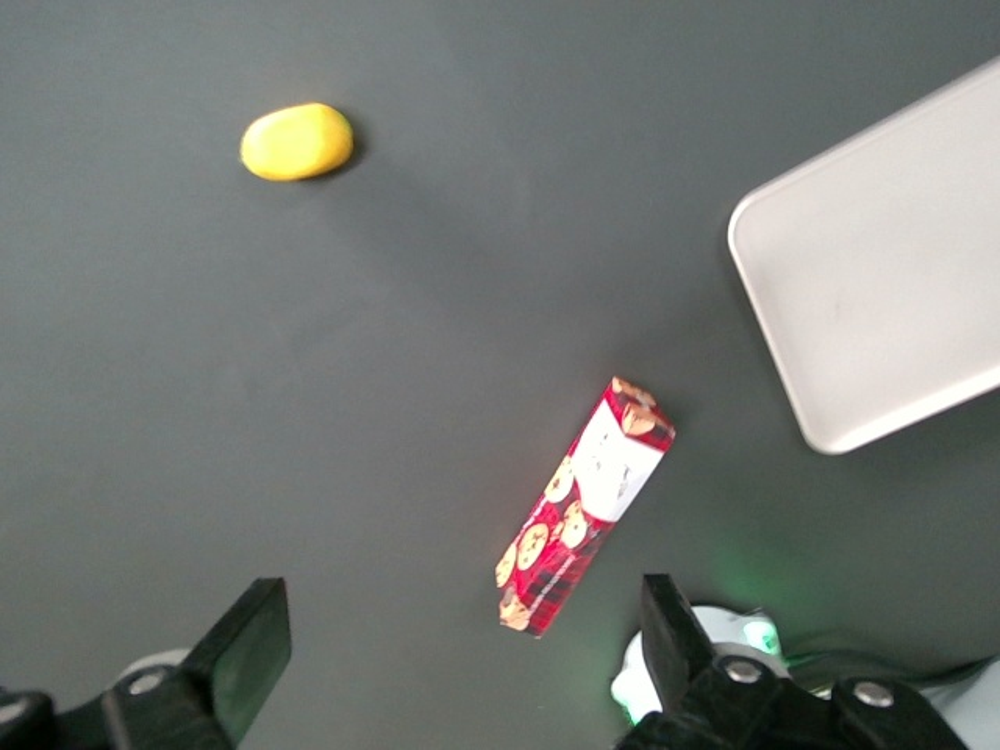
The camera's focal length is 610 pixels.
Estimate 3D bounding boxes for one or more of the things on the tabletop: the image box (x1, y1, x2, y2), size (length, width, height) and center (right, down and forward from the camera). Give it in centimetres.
- yellow lemon: [241, 103, 353, 181]; [7.7, 4.9, 4.3]; [-15.1, -17.6, 46.3] cm
- red cookie box: [495, 377, 675, 638]; [24.0, 5.0, 9.1]; [6.9, 11.6, 55.2] cm

